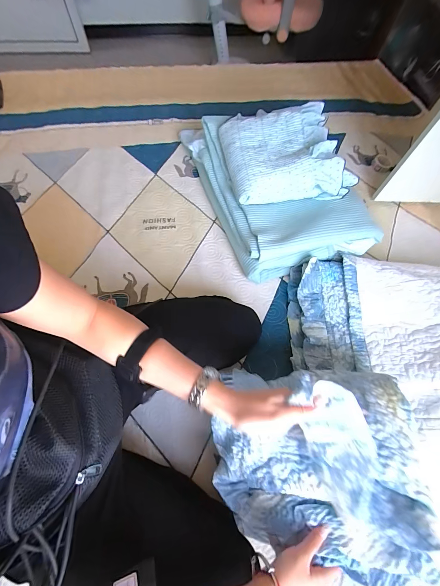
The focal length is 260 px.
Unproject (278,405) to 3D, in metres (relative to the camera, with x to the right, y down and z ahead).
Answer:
(0.066, 0.126, 0.292)

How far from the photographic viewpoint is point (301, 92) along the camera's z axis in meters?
1.072

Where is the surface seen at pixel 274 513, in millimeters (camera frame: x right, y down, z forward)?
(85, 343, 405)

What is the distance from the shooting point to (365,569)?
363 millimetres

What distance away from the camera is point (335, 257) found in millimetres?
672

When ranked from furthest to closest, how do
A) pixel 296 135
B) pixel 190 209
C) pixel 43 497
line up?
1. pixel 190 209
2. pixel 296 135
3. pixel 43 497

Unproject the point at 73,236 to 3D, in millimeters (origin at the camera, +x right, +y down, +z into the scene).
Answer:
(-393, -152, 697)

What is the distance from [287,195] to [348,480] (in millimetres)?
611

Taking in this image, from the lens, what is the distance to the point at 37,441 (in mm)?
286

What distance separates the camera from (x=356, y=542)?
368mm

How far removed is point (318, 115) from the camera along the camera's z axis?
700mm

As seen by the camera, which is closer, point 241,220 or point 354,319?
point 354,319

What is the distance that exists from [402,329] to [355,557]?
1.380 ft

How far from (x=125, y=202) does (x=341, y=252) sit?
62.1cm

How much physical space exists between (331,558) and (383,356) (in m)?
0.360

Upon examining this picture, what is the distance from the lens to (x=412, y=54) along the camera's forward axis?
3.558 ft

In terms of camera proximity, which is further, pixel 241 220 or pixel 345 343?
pixel 241 220

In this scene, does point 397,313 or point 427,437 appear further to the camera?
point 397,313

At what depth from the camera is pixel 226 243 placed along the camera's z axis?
73.5cm

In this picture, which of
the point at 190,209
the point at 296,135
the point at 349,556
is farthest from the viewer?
the point at 190,209

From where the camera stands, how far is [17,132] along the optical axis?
0.890m

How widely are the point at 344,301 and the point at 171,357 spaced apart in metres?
0.461

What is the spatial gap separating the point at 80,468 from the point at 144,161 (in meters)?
0.855
